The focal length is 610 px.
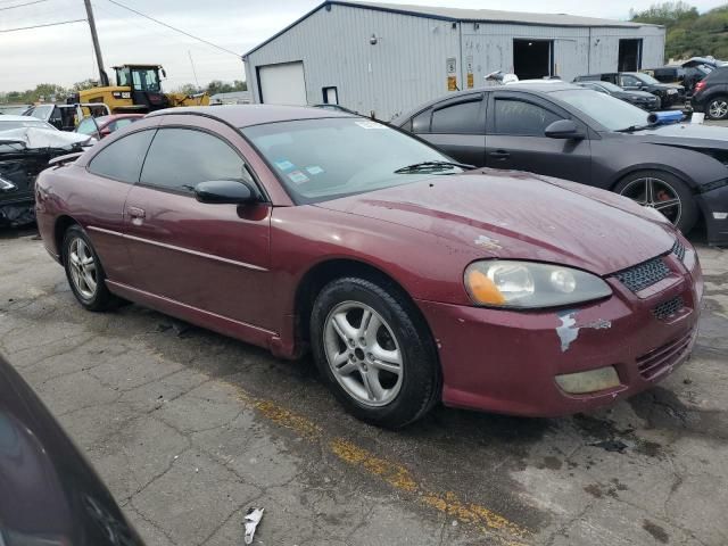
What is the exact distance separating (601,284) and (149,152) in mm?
2800

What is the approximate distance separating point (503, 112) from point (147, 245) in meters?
3.93

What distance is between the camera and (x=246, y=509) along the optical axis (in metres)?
2.29

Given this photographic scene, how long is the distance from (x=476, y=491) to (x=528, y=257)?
0.91m

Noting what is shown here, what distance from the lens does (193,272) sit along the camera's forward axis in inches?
133

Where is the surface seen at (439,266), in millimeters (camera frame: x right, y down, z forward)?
(295, -24, 2389)

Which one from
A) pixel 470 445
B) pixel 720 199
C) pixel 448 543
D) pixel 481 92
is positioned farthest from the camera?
pixel 481 92

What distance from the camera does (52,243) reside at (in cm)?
466

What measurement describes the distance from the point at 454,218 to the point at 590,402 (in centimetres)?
91

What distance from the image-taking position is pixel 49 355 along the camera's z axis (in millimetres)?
3859

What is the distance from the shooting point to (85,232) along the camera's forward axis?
13.8 ft

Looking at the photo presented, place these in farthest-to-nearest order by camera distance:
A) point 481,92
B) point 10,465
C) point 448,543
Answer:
point 481,92 > point 448,543 > point 10,465

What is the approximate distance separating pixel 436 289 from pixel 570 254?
0.54m

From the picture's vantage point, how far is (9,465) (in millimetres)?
1046

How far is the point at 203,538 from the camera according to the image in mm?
2154

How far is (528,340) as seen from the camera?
7.32 feet

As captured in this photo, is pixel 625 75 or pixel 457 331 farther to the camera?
pixel 625 75

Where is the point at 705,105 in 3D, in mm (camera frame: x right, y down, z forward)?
(9526, -4676, 17094)

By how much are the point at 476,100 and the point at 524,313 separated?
4.53 meters

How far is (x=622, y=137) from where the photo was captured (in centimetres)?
543

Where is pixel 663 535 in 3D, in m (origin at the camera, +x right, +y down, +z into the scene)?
(0.99, 0.87, 2.03)

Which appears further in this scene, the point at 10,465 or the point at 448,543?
the point at 448,543

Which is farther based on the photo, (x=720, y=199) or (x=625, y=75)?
(x=625, y=75)
